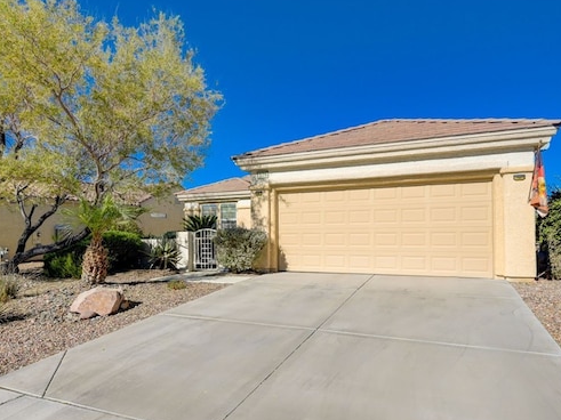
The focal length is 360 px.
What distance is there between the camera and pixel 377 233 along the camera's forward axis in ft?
32.6

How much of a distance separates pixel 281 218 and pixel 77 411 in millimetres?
8388

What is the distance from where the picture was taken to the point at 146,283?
31.2ft

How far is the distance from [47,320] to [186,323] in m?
2.44

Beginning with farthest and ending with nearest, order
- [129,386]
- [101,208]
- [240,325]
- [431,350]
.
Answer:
[101,208] → [240,325] → [431,350] → [129,386]

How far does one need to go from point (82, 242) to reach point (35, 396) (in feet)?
31.6

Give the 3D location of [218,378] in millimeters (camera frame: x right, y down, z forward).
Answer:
(-646, 1756, 3737)

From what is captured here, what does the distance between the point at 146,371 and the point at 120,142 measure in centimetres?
744

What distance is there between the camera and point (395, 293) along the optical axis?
7.42 metres

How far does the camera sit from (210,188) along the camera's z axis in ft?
61.6

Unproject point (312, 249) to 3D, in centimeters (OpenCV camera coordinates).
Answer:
(93, 116, 1067)

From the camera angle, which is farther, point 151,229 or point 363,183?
point 151,229

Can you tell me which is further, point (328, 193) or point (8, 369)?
point (328, 193)

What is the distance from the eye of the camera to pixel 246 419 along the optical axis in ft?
9.72

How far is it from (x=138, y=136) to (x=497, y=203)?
9.24m

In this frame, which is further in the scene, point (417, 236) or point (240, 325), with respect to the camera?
point (417, 236)

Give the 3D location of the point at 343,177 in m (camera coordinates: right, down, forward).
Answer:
(1.74, -0.91, 10.21)

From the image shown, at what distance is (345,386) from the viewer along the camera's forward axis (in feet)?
11.6

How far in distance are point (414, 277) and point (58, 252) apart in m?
11.2

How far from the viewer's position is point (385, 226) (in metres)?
9.87

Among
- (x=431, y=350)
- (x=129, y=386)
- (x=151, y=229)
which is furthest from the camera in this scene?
(x=151, y=229)

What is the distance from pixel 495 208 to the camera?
8.91 meters

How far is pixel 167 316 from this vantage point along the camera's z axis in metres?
6.11
